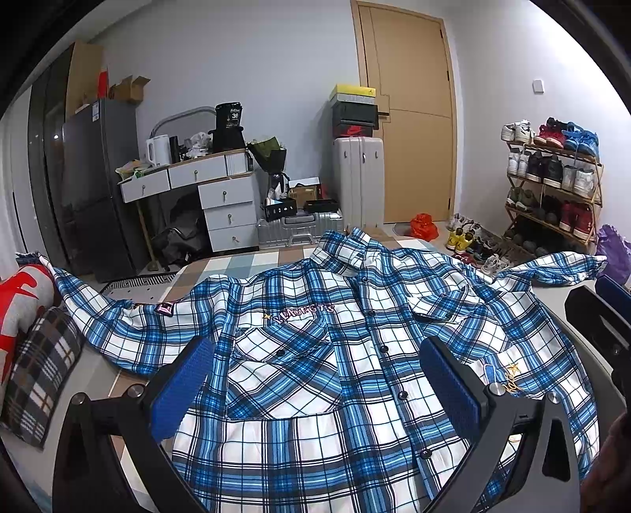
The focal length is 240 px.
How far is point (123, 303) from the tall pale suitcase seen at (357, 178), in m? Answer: 1.396
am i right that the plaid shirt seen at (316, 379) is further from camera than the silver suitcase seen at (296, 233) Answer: No
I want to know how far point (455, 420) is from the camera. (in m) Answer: 0.068
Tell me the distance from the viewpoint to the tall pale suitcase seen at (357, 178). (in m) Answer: 1.425
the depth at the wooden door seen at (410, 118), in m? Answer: 1.679
